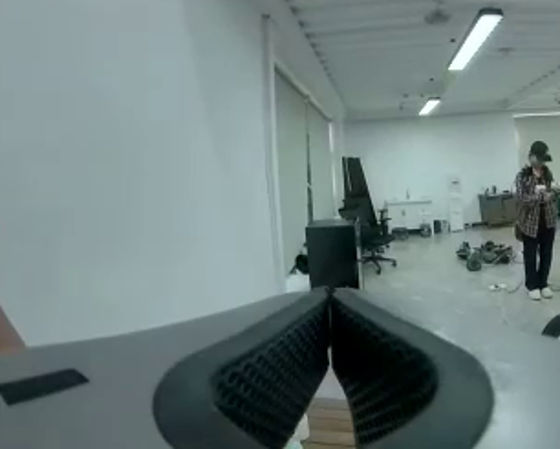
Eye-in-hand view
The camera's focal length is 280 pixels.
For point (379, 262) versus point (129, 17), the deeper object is point (379, 262).
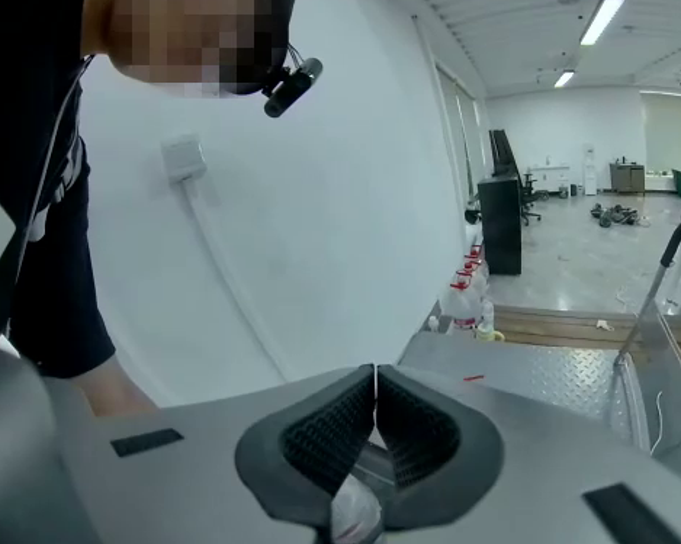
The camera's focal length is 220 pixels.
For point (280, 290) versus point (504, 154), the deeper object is point (504, 154).
